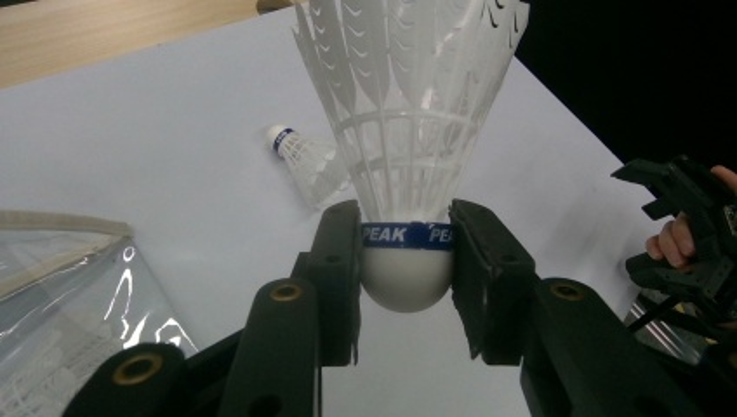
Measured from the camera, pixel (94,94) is 12 inches away.
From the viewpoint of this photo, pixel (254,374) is 2 inches away.
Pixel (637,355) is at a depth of 2 inches.
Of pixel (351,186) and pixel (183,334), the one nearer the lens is pixel (183,334).
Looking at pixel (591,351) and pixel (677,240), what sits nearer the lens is pixel (591,351).
